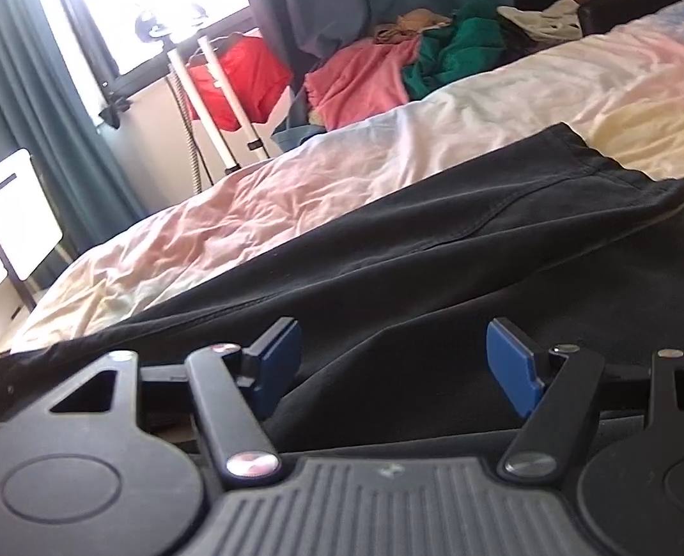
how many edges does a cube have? a cube has 12 edges.
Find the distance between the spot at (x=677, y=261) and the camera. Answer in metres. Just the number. 0.29
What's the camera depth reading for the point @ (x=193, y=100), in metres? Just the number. 1.21
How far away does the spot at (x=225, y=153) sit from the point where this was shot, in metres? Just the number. 1.30
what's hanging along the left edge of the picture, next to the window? it's a blue-green curtain.
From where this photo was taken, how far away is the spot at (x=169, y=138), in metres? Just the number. 1.81
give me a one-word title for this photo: laundry
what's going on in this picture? a robot gripper is facing a bed with dark pants laid out on a pastel bedspread, with more clothes piled up behind it.
